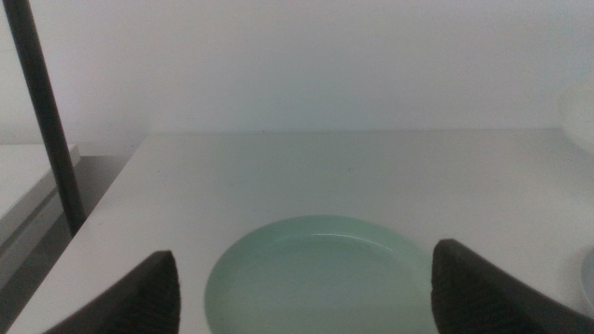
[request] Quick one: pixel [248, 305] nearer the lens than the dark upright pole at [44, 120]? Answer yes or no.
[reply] Yes.
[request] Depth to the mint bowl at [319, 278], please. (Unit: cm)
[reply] It's roughly 35.9 cm from the lens.
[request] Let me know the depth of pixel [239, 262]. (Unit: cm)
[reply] Close to 37.0 cm.
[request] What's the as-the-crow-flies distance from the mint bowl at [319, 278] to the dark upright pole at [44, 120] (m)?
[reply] It's about 0.288 m.
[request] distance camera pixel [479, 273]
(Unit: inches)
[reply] Around 3.7 in.
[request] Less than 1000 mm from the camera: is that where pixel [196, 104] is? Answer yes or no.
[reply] Yes.
